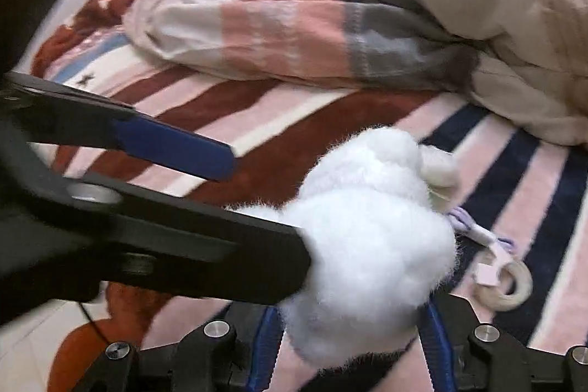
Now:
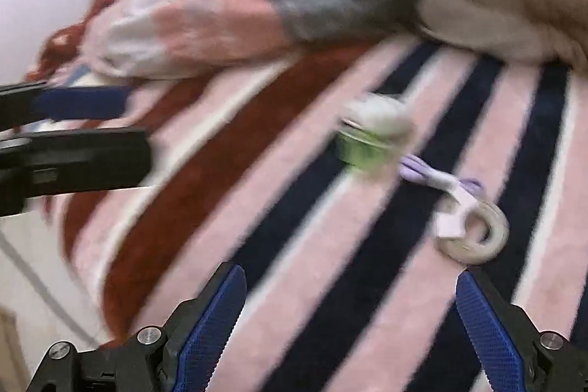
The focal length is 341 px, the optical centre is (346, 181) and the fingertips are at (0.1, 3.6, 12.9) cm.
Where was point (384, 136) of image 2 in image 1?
[436, 186]
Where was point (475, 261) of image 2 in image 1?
[500, 308]
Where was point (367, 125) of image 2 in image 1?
[425, 174]
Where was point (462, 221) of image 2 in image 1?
[497, 274]
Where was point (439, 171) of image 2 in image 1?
[482, 227]
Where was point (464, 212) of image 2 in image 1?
[500, 266]
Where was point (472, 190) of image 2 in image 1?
[507, 249]
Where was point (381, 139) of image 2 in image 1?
[434, 188]
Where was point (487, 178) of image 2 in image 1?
[518, 240]
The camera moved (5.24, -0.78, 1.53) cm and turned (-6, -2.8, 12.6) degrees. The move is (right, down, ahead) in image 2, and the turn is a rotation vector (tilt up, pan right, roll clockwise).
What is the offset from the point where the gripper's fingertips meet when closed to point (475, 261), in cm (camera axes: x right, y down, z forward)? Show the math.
Match in image 1: (500, 308)
Lens distortion: too large to triangulate
Depth ≈ 18.4 cm
Right of the camera ≈ 7.4 cm
Down from the camera ≈ 4.7 cm
Offset = (right, down, depth) − fingertips = (7.4, 4.7, 18.4) − (0.1, 3.6, 12.9) = (7.3, 1.1, 5.5) cm
Is that point where the fingertips would close? no
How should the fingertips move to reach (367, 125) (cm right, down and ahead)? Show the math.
Match in image 1: (425, 174)
Lens distortion: small
With the camera's turn undone = (425, 174) rotated by (6, 2.8, -12.6) degrees = (436, 119)
Disparity in x = 436 − 367 = 69 px
Pixels from centre = 436 − 346 = 90 px
Depth = (focal length × move right − pixels from centre × move ahead) / disparity = (341 × 5.24 − 90 × 1.53) / 69 = (1786.84 − 137.7) / 69 = 1649.14 / 69 = 23.9 cm
Right of the camera = (x − centre x) × depth / focal length = (367 − 346) × 23.9 / 341 = 1.5 cm
Down from the camera = (y − centre y) × depth / focal length = (125 − 181) × 23.9 / 341 = -3.9 cm
Offset = (right, down, depth) − fingertips = (1.5, -3.9, 23.9) − (0.1, 3.6, 12.9) = (1.4, -7.5, 11.0) cm
Is that point where the fingertips would close? no
